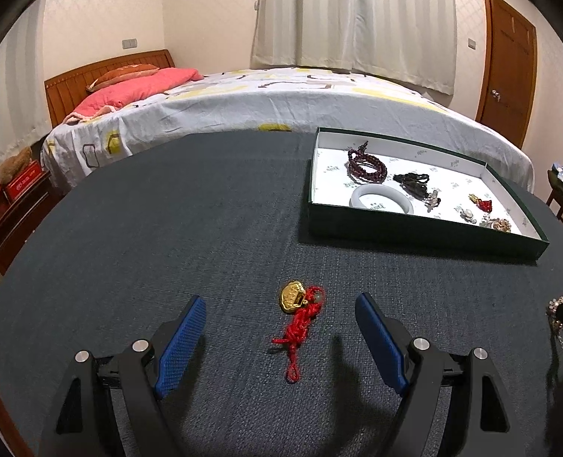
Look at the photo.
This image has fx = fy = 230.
**Question:** Estimate the camera's range to the spot at pixel (x=239, y=331). Answer in inches. Just the number.
**Answer:** 5.4

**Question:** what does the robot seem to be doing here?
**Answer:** it looks like it's about to pick up the small knotted ornament, maybe to sort it with the other trinkets.

**Question:** For this photo, is the gold charm at (x=291, y=298) or the spot at pixel (x=238, y=246) closer to the camera?
**Answer:** gold charm at (x=291, y=298)

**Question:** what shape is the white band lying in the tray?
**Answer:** it's a round ring.

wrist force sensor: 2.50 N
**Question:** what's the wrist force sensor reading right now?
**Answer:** 2.50 N

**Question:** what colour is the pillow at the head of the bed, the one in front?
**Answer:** pinkish red

